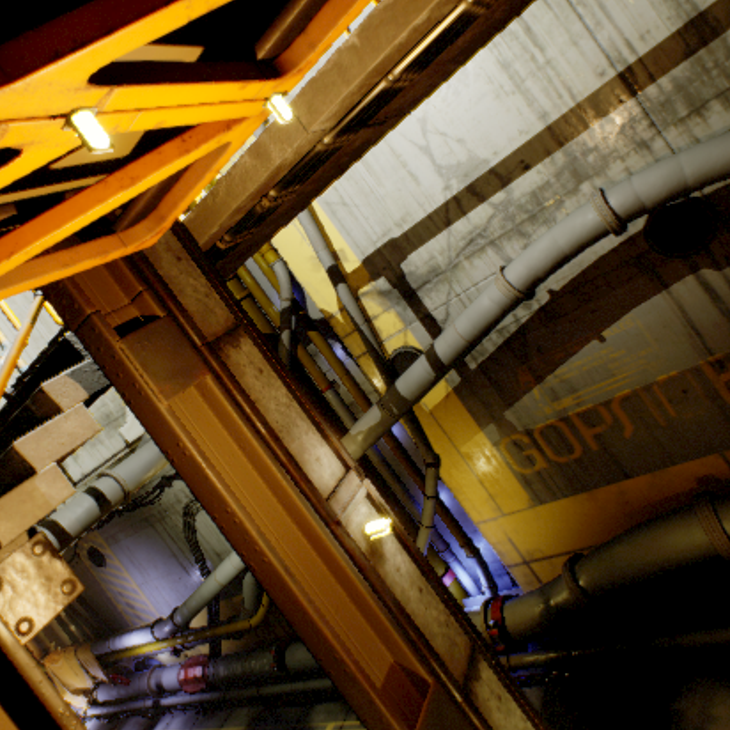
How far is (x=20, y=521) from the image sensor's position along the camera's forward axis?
3156 millimetres

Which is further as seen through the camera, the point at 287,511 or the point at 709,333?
the point at 709,333

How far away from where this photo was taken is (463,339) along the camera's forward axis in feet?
28.6

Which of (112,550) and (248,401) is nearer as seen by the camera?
(248,401)

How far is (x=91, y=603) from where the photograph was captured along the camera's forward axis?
66.5 ft

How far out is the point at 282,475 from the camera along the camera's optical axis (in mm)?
3699

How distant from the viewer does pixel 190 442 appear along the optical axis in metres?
3.27

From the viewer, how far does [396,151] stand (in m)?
9.11

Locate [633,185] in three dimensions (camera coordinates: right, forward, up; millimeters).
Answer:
(3153, 7088, 2162)

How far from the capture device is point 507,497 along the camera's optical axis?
11.1m

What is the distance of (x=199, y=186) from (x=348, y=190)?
23.7 feet

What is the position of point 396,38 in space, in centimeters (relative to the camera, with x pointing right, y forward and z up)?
(16, 307, 180)

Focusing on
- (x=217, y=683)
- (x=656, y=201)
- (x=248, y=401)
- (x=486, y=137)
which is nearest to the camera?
(x=248, y=401)

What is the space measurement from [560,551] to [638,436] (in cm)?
286

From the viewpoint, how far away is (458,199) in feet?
29.8

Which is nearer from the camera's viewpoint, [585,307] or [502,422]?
[585,307]

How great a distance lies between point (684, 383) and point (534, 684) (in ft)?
18.1

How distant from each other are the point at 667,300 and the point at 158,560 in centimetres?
1530

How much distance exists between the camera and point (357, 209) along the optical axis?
9.79 meters

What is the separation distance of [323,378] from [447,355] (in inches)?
140

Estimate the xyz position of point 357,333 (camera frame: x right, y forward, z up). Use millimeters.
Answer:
(-197, 10857, 609)

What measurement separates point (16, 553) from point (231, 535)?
3.96 feet

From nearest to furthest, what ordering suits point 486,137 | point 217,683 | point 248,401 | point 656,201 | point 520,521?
1. point 248,401
2. point 656,201
3. point 486,137
4. point 520,521
5. point 217,683
